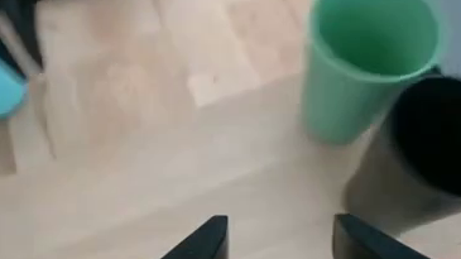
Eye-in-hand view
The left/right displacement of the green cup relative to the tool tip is 9 centimeters right.
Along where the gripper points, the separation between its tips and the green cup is 22 centimeters.
